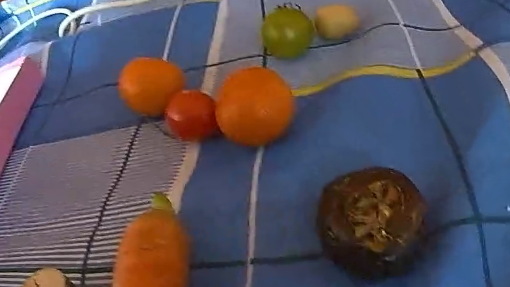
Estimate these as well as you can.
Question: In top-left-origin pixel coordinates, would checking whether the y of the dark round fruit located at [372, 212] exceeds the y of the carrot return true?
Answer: no

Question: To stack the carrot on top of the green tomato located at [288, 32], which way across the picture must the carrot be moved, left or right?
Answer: right

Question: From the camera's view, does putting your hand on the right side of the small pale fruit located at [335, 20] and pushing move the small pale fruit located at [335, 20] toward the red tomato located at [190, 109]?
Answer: yes

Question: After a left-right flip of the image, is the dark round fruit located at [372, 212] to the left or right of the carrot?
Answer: left

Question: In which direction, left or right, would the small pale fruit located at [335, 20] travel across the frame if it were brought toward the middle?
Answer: left

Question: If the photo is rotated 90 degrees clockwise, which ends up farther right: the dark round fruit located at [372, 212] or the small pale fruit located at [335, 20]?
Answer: the small pale fruit

